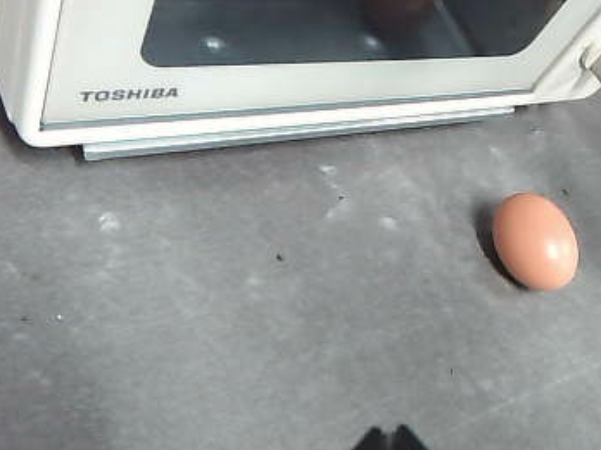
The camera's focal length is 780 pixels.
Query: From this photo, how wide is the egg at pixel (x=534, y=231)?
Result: Around 4.8 cm
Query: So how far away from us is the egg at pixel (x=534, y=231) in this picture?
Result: Around 43.4 cm
